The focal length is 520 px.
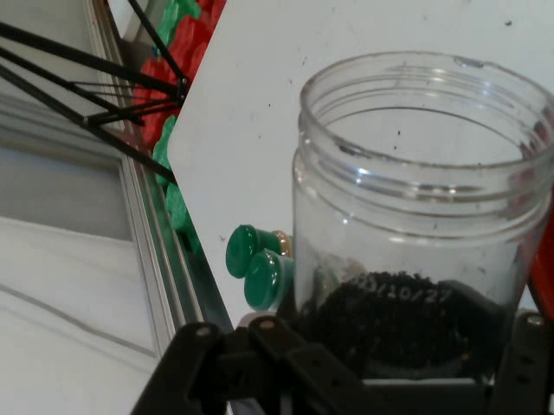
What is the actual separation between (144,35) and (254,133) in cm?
77.5

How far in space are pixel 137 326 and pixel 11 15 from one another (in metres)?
1.23

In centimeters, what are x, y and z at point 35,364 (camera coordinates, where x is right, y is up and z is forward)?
(-29.3, -19.1, 64.2)

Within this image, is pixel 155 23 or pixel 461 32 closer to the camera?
pixel 461 32

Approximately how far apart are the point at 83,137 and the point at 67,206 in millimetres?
207

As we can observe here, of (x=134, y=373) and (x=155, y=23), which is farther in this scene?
(x=155, y=23)

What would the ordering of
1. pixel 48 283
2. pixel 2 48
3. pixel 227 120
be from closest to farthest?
pixel 227 120, pixel 48 283, pixel 2 48

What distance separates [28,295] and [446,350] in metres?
0.70

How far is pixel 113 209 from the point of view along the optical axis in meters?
0.98

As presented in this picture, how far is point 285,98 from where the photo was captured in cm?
54.3

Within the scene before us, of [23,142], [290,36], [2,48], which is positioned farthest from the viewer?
[23,142]

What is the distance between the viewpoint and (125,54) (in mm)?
1539

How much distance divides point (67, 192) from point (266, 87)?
528 millimetres

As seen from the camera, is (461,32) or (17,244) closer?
(461,32)

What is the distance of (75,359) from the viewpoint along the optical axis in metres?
0.68

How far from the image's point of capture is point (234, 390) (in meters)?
0.13

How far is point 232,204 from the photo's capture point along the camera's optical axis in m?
0.59

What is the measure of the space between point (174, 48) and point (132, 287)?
49.3 cm

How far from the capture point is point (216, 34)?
74.3 centimetres

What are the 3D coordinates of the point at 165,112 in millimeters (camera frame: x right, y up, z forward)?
(-213, 182, 1003)

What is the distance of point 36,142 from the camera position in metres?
1.01

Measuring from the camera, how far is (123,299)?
0.80 meters

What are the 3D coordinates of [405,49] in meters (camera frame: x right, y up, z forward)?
(0.098, 0.121, 0.404)
